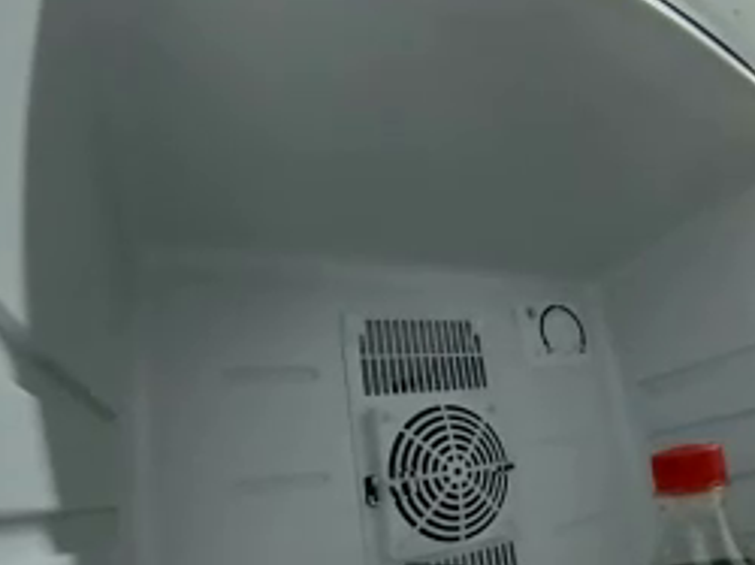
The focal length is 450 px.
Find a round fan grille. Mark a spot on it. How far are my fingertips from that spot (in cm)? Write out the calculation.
Where the fingertips would meet: pixel (458, 553), depth ≈ 11.0 cm
Round fan grille: pixel (445, 457), depth ≈ 25.8 cm
Forward = object depth - fingertip depth = 25.8 - 11.0 = 14.8 cm
Right of the fingertips ≈ 0.3 cm
Down from the fingertips ≈ 1.2 cm
Distance = √(forward² + right² + down²) = √(14.8² + 0.3² + 1.2²) = 14.9 cm
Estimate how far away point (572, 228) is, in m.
0.278
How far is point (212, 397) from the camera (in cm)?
21.6
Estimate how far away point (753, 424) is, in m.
0.255
